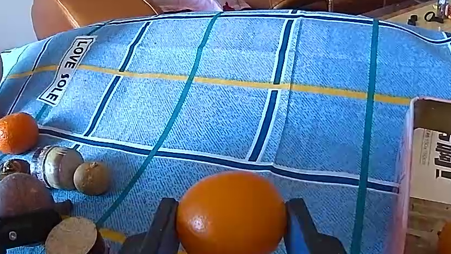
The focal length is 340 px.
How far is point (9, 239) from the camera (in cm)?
14.4
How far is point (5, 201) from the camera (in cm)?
16.7
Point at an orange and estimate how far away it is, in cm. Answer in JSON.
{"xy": [232, 213], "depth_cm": 10.3}
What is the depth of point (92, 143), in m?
0.28
